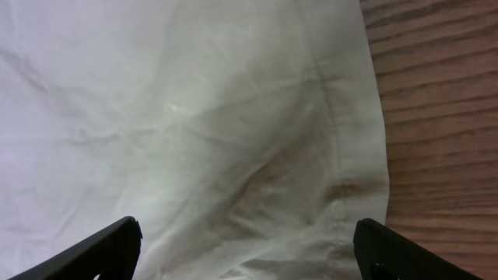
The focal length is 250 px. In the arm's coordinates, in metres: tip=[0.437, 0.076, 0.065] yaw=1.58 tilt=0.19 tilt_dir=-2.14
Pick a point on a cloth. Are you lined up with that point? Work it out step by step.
Cloth: at (191, 113)
Going straight down, the gripper lands at: (264, 158)
Offset right in the picture ~ -0.048 m
Offset up in the picture ~ 0.027 m
Picture right, in the arm's axes = (cos(yaw), sin(yaw)) = (cos(1.58), sin(1.58)) = (-0.009, 1.000)
Picture up, in the arm's axes = (-sin(yaw), cos(yaw)) = (-1.000, -0.009)
Move = offset right * picture right + offset up * picture up = -0.048 * (-0.009, 1.000) + 0.027 * (-1.000, -0.009) = (-0.027, -0.048) m
New position = tip + move = (0.437, 0.076) + (-0.027, -0.048) = (0.410, 0.028) m
Length of the move = sqrt((-0.027)**2 + (-0.048)**2) = 0.055 m
Lined up (within 0.02 m)? 0.055 >= 0.02, so no
